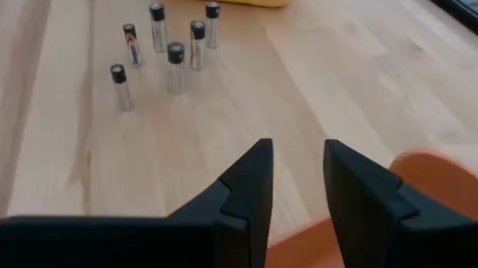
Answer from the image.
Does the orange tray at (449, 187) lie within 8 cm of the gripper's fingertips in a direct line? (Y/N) N
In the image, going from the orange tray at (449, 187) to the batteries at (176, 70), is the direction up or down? Up
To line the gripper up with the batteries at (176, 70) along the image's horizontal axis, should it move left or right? Left
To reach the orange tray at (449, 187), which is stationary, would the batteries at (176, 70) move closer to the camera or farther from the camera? Closer
